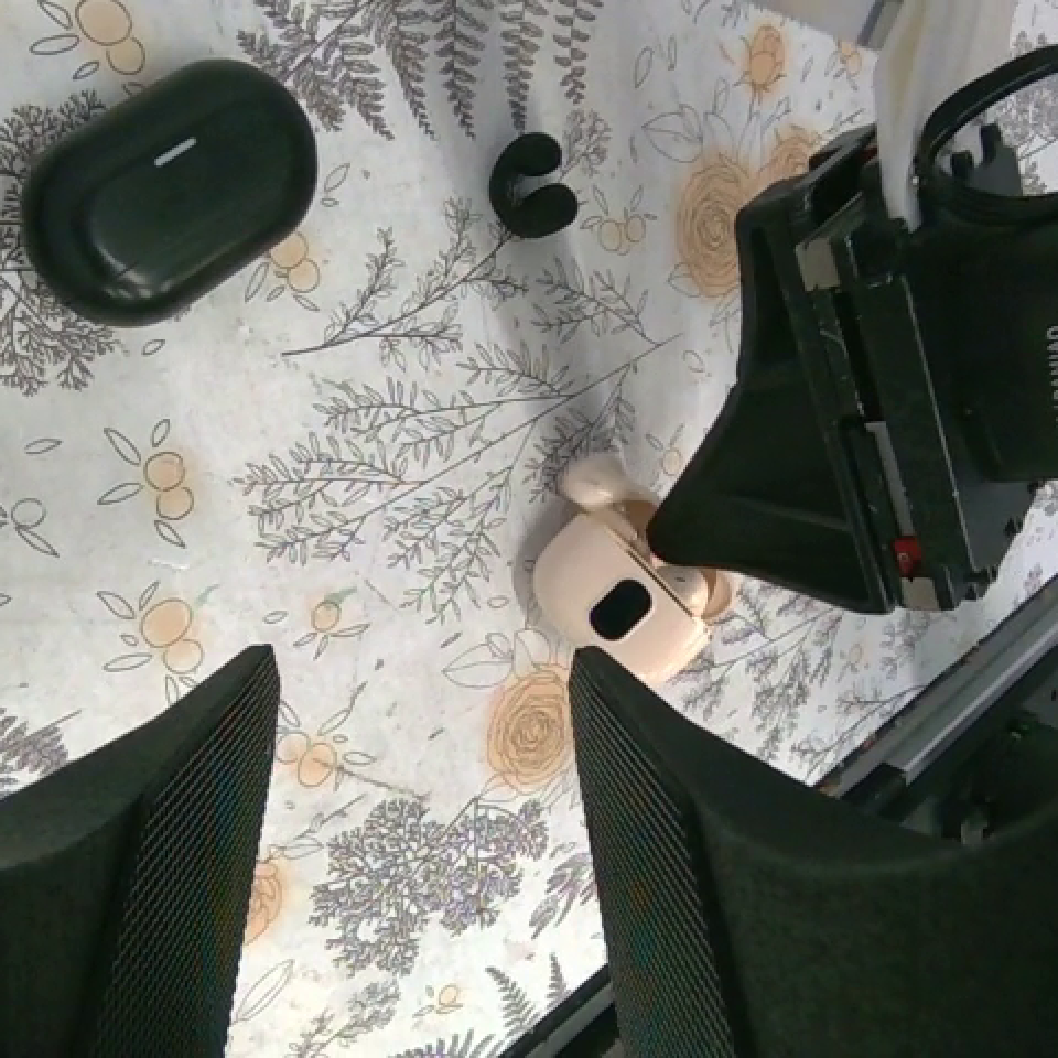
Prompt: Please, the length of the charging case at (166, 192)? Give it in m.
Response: 0.067

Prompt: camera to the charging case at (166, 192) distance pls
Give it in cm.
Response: 18.8

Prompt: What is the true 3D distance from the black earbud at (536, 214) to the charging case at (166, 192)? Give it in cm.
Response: 10.8

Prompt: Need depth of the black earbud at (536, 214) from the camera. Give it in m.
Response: 0.257

